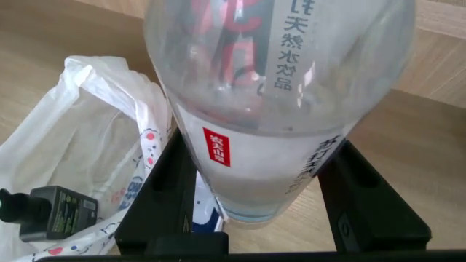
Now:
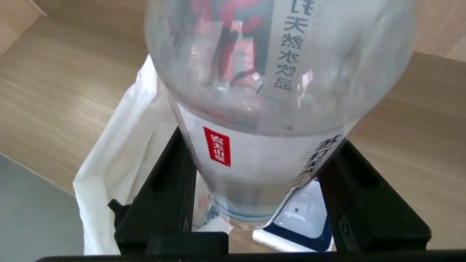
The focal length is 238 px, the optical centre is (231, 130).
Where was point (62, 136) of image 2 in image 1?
out of view
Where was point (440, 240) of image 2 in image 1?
[319, 223]
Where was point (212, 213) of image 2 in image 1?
[122, 207]
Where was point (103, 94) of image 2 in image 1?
[30, 96]
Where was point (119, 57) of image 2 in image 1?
[52, 61]
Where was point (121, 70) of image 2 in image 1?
[52, 73]
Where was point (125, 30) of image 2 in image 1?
[62, 36]
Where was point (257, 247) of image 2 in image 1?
hidden
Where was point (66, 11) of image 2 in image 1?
out of view
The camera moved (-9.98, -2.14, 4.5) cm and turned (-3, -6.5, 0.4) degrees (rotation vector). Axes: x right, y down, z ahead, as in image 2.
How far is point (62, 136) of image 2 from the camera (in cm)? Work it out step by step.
Match in image 1: out of view, so can't triangulate
Depth by eye: about 46.0 cm
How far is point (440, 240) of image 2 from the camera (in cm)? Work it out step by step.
Match in image 1: (319, 223)
Lens distortion: small
Corrected for the turn = (319, 223) rotated by (3, 6.5, -0.4) degrees = (350, 212)
Shift in x = 350 - 440 = -90 px
Pixels from centre = 350 - 231 = 119 px
Depth = (focal length * move right - pixels from centre * move ahead) / shift = (238 * (-9.98) - 119 * 4.5) / (-90) = (-2375.24 - 535.5) / (-90) = -2910.74 / (-90) = 32.3 cm
